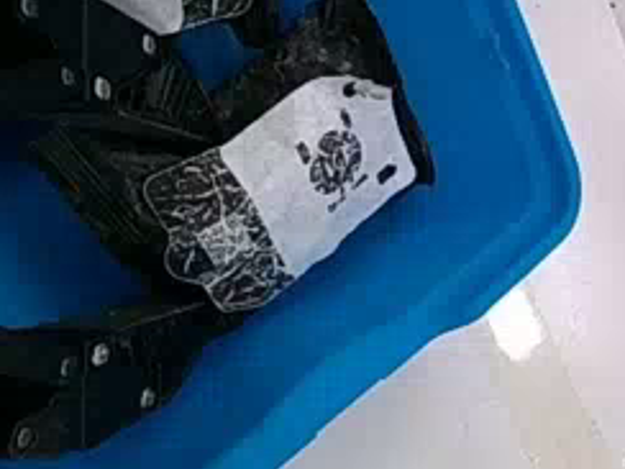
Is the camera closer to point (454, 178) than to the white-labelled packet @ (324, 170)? no
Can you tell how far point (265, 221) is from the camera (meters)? 0.180 m
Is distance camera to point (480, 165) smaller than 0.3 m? yes
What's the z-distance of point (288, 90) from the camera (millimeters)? 186 mm
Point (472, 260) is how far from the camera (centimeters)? 18.0 cm
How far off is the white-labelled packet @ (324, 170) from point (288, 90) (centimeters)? 2.9 cm
